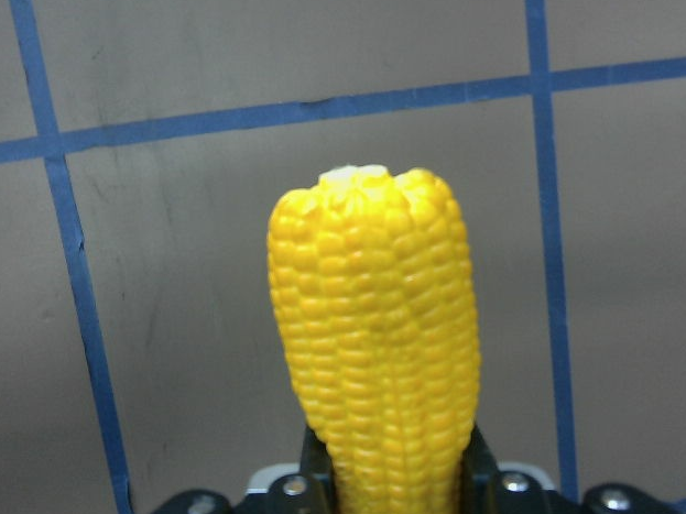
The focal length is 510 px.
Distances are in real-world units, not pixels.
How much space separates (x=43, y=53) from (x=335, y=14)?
0.139 metres

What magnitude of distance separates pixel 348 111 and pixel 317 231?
0.153 m

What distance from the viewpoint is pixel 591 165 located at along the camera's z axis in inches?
10.00

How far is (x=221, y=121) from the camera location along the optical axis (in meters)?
0.247

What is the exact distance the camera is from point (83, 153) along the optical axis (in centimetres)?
24.8

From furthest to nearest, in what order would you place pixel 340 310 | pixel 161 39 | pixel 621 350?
pixel 621 350
pixel 161 39
pixel 340 310

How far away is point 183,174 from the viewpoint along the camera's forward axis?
0.821ft

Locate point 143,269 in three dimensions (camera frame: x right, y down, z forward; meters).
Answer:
(-0.100, 0.006, 0.256)

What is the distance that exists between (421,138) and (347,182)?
0.480ft

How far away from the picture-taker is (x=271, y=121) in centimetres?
24.8

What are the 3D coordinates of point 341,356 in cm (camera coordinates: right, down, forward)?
(0.0, 2.2, 11.4)

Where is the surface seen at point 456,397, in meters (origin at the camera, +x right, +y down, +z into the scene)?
(0.027, 0.034, 0.121)

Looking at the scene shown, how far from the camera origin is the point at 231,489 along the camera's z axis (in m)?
0.273

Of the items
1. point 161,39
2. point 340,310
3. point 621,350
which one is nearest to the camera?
point 340,310

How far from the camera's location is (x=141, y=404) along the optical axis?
265 millimetres

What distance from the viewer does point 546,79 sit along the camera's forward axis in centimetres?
24.8

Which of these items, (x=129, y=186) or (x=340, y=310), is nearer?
(x=340, y=310)

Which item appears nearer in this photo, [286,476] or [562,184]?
[286,476]

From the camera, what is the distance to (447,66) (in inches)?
9.69

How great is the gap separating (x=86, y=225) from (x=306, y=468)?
0.186 meters

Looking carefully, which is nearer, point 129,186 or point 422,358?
point 422,358

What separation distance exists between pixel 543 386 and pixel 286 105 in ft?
0.645
